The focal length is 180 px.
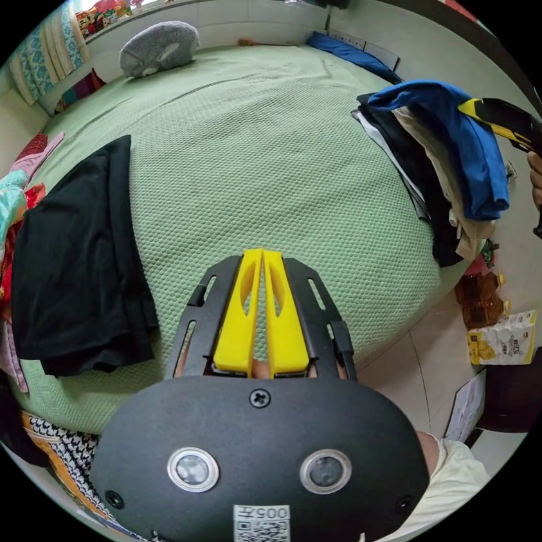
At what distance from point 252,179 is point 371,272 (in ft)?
0.92

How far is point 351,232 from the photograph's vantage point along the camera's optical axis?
0.31 metres

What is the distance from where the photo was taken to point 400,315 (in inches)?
11.68

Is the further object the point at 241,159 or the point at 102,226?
the point at 241,159

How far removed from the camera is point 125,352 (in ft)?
0.59

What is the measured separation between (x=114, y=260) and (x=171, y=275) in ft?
0.31

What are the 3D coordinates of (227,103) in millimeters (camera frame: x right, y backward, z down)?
(-122, -375, -484)

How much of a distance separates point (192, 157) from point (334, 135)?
1.146 feet

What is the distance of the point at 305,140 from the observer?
1.157 ft

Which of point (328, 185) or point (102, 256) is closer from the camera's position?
point (102, 256)

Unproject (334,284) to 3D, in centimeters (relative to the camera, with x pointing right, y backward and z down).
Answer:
(10.3, -28.3, 2.2)

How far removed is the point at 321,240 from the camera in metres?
0.30

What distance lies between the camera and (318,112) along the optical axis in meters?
0.39

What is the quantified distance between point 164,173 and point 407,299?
556 mm

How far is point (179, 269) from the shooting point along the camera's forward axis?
271mm

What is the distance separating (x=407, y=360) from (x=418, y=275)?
1.01 meters

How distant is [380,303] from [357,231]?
0.449 feet

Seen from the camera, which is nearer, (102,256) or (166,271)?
(102,256)

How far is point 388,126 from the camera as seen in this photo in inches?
12.09

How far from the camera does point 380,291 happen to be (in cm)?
28.9

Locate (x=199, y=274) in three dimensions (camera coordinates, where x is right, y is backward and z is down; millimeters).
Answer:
(-113, -273, 6)
